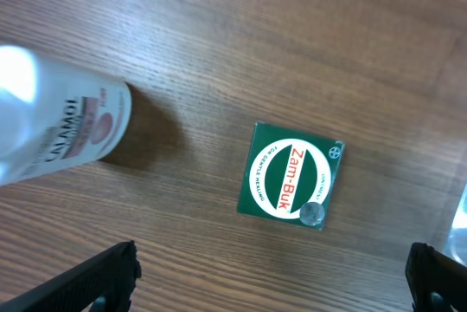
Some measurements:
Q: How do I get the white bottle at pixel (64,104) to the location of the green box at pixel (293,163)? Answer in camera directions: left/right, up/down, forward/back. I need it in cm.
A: Right: 10.9 cm; down: 2.8 cm; forward: 6.3 cm
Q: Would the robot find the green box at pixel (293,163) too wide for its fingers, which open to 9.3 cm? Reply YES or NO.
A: NO
